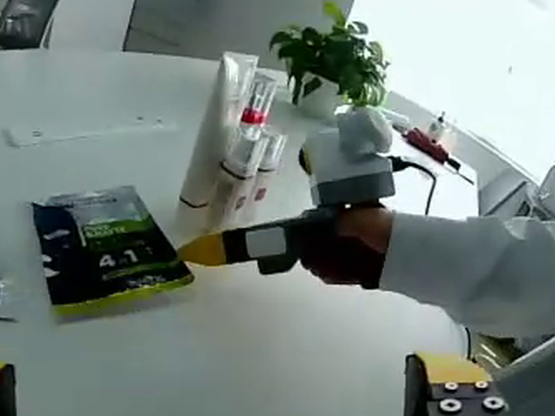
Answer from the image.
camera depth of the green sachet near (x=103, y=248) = 28 cm
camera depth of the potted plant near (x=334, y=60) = 97 cm
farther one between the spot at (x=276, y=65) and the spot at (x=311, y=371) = the spot at (x=276, y=65)
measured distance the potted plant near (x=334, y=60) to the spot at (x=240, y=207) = 79 cm
